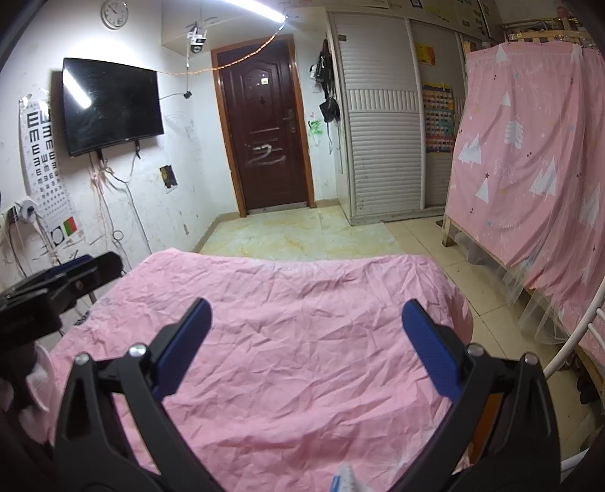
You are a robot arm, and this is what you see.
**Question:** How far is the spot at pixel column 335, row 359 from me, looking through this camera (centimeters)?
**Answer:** 20.9

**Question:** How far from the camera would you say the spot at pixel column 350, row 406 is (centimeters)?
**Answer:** 15.5

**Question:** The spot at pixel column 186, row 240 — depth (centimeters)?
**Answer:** 187.5

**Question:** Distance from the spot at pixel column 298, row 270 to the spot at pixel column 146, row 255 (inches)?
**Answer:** 55.2

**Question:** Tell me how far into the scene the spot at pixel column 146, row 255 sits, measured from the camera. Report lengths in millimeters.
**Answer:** 1279

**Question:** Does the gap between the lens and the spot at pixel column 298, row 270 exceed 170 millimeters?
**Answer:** Yes.

